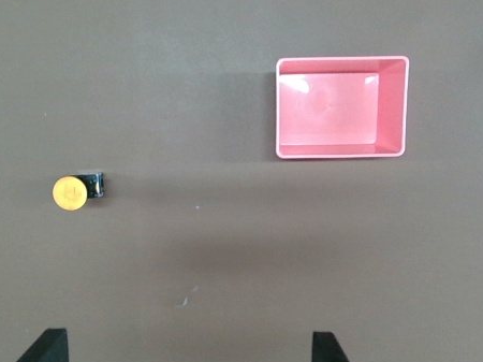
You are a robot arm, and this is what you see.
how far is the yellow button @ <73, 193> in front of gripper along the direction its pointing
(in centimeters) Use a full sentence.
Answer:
The approach-axis offset between the TCP and the yellow button @ <73, 193> is 31.4cm.
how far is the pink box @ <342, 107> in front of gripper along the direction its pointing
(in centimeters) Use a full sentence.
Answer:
The approach-axis offset between the TCP and the pink box @ <342, 107> is 37.6cm.
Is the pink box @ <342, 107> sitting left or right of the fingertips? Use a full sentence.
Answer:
The side of the gripper that the pink box @ <342, 107> is on is the right.
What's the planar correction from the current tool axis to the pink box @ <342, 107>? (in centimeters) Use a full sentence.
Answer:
In the end effector's frame, pointing the fingers straight at the pink box @ <342, 107> calls for a shift of 16.8cm right and 12.2cm up.
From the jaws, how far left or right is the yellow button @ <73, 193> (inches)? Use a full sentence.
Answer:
I need to move sideways to line up with the yellow button @ <73, 193>, and the move is 6.1in left.
